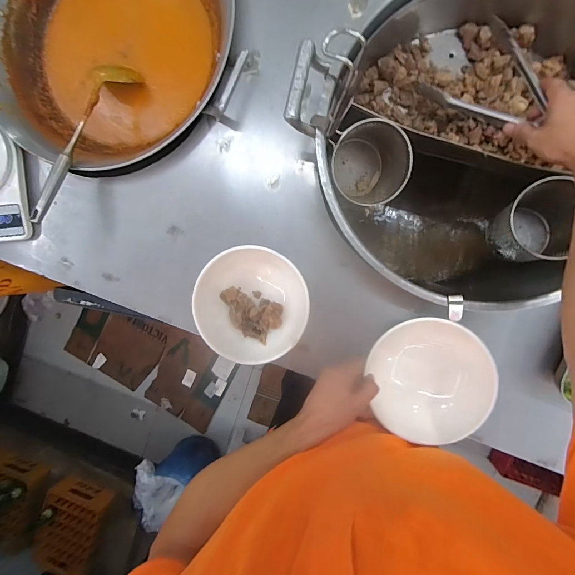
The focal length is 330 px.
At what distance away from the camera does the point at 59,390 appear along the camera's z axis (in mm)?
1788

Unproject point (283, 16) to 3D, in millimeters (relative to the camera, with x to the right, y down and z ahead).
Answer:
(-6, -447, 543)

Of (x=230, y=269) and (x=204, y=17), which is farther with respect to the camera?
(x=204, y=17)

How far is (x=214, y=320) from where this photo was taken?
0.534 meters

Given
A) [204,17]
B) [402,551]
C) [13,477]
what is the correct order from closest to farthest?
[402,551], [204,17], [13,477]

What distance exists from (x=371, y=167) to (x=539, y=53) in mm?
331

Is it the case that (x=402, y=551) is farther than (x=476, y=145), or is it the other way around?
(x=476, y=145)

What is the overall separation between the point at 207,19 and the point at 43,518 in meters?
2.237

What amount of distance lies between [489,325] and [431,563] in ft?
1.381

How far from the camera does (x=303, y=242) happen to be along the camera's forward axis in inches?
22.81

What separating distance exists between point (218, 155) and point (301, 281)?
0.270 meters

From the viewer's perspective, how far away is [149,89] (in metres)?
0.654

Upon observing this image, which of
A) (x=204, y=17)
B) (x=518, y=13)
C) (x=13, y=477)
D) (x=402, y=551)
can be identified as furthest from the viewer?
(x=13, y=477)

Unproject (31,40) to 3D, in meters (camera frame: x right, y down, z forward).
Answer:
(-0.527, -0.507, 0.677)

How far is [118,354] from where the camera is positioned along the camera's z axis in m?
1.746

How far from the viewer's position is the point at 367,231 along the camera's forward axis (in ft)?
2.407

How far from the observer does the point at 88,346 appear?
1.754 m

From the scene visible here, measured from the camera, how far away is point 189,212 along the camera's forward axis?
0.588 meters

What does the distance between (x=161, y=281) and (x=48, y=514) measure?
185.7 cm

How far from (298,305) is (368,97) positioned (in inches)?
14.89

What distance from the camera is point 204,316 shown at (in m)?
0.524

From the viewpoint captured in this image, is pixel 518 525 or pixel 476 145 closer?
pixel 518 525

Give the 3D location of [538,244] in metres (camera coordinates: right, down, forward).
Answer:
(0.445, -0.076, 0.584)
